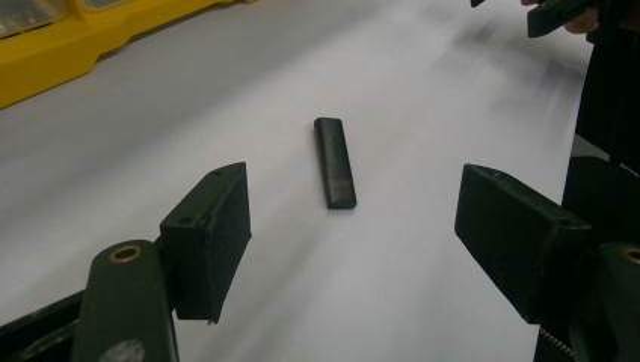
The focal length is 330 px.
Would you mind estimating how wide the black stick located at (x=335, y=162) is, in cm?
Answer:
1.8cm
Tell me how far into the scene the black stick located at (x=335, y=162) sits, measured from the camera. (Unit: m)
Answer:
0.190m
